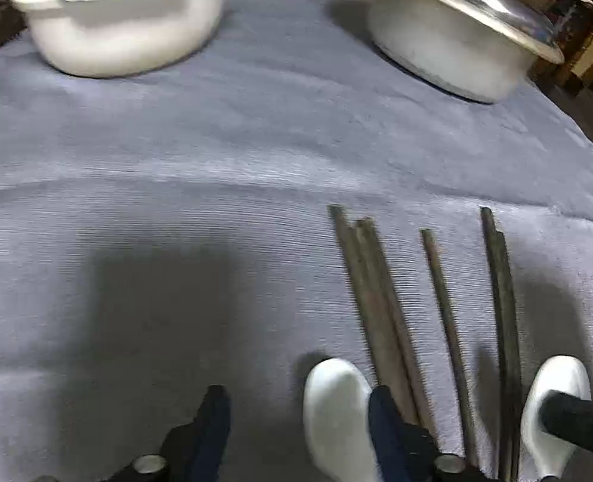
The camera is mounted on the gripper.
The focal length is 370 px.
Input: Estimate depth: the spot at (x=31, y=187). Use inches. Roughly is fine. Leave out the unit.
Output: 7
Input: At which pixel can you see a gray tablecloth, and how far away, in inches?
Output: (x=117, y=226), 6 in
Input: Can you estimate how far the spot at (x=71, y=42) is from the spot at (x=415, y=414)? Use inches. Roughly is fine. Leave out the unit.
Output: 12
